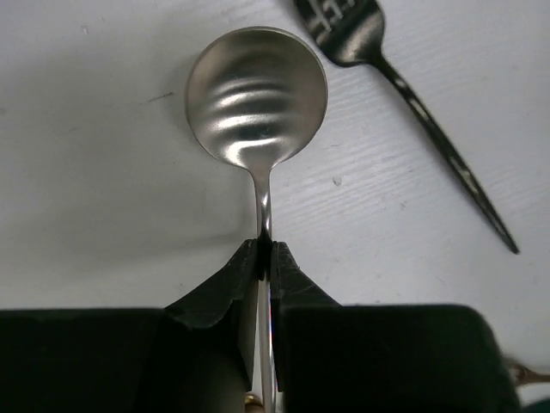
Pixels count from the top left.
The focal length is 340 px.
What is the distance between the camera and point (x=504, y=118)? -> Approximately 16.1 cm.
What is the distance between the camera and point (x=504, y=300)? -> Approximately 22.4 cm.
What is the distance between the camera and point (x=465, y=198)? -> Approximately 17.7 cm.
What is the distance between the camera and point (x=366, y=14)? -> Approximately 12.4 cm.
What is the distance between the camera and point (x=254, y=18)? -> Approximately 11.9 cm.
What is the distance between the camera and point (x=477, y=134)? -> Approximately 16.2 cm.
